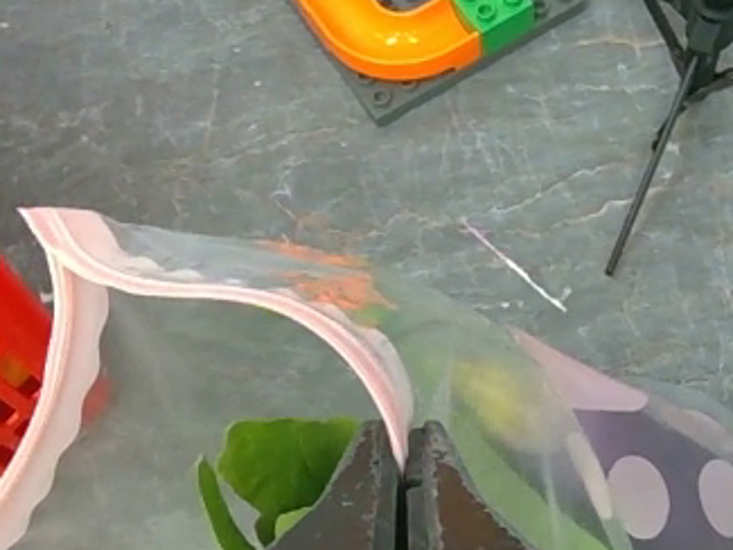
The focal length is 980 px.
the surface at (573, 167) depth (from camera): 47.9 centimetres.
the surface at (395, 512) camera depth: 10.8 centimetres.
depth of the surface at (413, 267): 47.1 centimetres.
